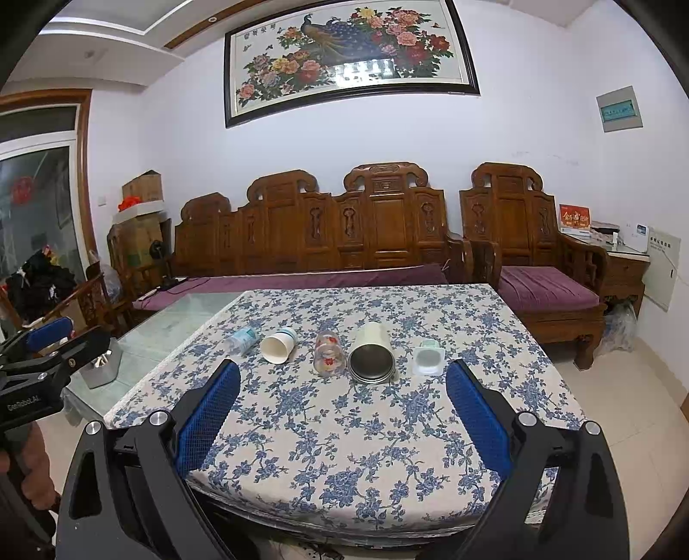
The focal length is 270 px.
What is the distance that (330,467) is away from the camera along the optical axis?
0.32 m

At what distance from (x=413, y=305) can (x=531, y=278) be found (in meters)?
0.83

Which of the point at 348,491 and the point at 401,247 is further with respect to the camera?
the point at 401,247

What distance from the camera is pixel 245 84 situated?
1.45m

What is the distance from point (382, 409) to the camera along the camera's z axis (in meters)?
0.43

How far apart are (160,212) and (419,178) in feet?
7.26

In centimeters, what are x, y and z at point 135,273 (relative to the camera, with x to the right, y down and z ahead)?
(-159.9, -13.0, 158.6)

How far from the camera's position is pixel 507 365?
475 mm

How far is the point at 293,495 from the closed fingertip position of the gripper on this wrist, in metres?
0.29

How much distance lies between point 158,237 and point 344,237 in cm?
162.8

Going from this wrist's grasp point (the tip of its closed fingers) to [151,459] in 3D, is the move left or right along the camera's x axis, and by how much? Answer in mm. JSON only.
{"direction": "left", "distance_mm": 54}

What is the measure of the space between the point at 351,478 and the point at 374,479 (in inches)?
1.28

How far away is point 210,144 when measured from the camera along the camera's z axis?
169.1 centimetres

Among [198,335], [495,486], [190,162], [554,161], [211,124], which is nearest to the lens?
[495,486]

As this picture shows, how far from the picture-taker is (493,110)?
4.010 feet

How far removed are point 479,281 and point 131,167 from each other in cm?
311.1

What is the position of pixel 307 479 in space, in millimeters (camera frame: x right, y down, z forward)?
(-51, 267, 304)

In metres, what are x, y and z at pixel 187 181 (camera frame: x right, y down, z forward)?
(-1.327, -0.926, 1.837)

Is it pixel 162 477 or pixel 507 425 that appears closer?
pixel 162 477

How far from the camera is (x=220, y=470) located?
311 mm

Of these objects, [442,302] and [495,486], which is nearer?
[495,486]

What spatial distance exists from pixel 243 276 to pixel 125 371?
4.153 feet

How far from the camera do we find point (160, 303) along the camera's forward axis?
1.39 metres

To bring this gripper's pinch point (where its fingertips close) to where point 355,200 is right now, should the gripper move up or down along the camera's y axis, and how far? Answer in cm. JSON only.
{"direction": "up", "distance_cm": 60.0}

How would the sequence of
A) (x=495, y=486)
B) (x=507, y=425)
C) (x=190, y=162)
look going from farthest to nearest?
(x=190, y=162) → (x=495, y=486) → (x=507, y=425)

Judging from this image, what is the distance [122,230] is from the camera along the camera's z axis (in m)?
1.62

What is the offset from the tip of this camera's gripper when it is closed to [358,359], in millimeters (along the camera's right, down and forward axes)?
(27, 94, 361)
